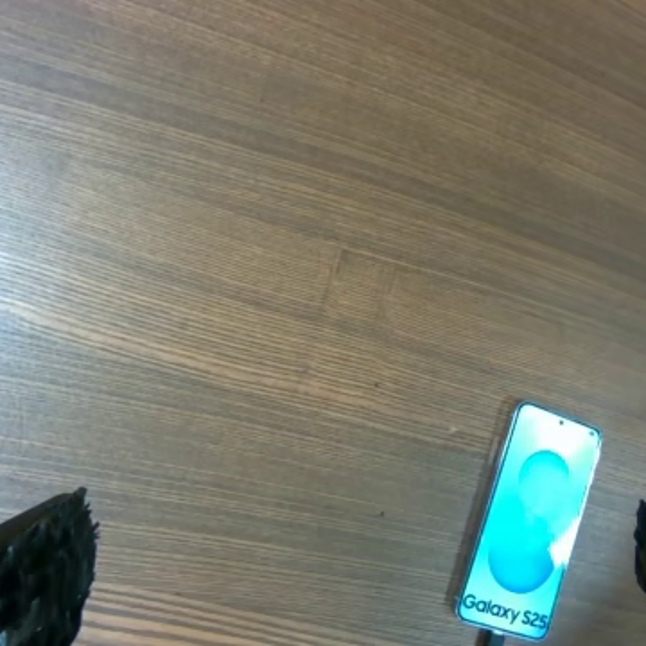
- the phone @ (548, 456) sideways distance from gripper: 11.6 centimeters right.
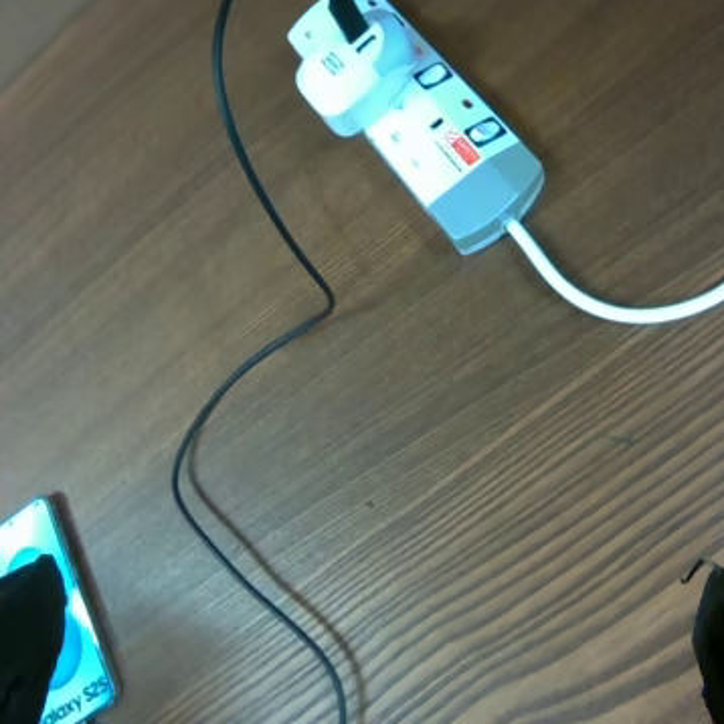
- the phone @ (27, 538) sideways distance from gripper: 24.2 centimeters left.
